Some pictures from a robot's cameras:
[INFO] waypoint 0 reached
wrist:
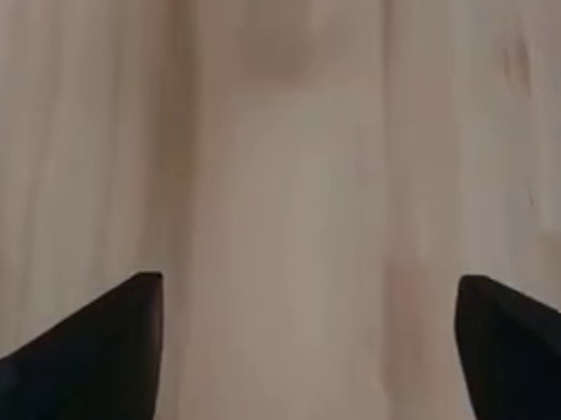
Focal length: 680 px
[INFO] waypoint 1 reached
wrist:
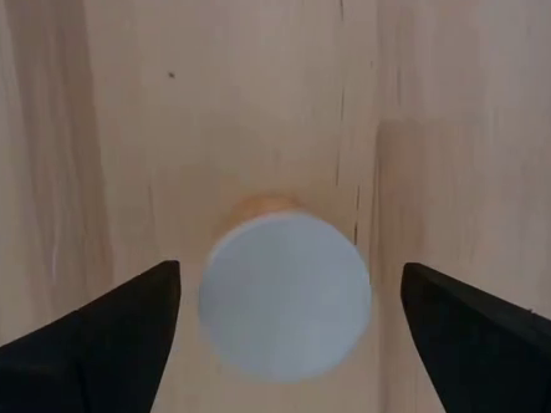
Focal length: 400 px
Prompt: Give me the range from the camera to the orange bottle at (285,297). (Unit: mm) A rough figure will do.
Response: 111 mm.

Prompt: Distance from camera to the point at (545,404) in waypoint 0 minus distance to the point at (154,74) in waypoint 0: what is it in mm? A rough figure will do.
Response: -326 mm.

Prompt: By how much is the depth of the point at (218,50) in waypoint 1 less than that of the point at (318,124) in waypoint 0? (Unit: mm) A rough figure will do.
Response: 256 mm.

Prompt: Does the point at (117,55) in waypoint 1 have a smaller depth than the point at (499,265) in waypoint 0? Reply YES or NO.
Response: YES.

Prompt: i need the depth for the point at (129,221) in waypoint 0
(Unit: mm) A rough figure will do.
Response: 384 mm.

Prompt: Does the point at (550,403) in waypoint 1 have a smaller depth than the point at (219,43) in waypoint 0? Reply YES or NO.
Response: YES.

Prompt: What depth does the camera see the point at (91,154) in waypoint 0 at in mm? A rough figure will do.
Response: 394 mm.

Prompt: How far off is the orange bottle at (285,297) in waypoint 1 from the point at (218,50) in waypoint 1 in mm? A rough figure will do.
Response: 98 mm.

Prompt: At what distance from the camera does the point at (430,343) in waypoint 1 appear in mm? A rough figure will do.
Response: 95 mm.

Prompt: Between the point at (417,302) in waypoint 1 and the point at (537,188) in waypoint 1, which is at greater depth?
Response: The point at (537,188) in waypoint 1.

